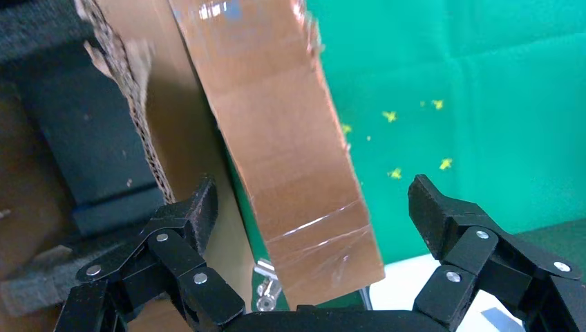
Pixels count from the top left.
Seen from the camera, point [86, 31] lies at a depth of 301 millimeters.
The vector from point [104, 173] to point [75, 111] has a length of 87 millimeters.
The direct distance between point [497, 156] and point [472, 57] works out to 142 millimeters.
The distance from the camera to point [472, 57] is 374 millimeters.
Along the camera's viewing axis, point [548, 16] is 370 millimeters out.
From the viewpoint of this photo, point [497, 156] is 415 millimeters away.
